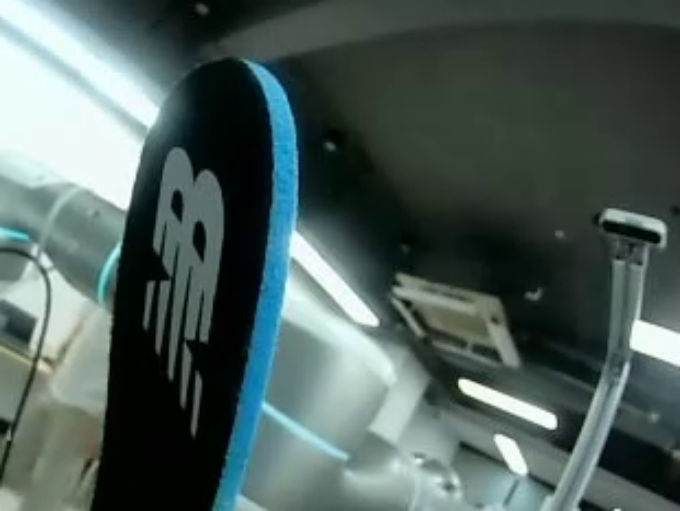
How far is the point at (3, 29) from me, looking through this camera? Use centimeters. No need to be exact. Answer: 222
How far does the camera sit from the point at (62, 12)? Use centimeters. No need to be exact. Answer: 223
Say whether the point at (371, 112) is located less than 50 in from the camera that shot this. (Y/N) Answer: N
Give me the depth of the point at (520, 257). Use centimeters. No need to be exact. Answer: 354
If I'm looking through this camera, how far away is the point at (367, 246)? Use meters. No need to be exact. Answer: 4.23
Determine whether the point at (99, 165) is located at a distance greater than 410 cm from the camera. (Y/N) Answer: N
